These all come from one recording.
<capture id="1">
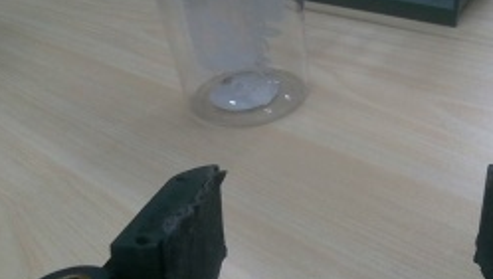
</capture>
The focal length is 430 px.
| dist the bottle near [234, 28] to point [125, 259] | 15.8 centimeters |
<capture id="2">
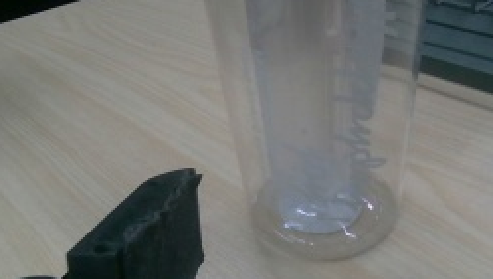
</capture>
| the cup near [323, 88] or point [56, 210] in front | the cup near [323, 88] |
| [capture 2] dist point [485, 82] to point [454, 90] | 2.0 centimeters |
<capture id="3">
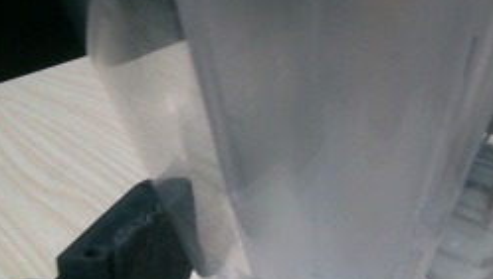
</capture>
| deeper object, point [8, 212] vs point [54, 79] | point [54, 79] |
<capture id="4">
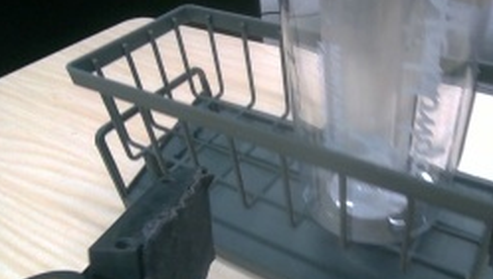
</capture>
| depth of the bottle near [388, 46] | 13.0 centimeters |
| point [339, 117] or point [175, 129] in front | point [339, 117] |
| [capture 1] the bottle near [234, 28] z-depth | 20.8 centimeters |
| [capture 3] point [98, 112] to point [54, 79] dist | 9.5 centimeters |
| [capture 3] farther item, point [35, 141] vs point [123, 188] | point [35, 141] |
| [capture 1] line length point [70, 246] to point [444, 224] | 14.9 centimeters |
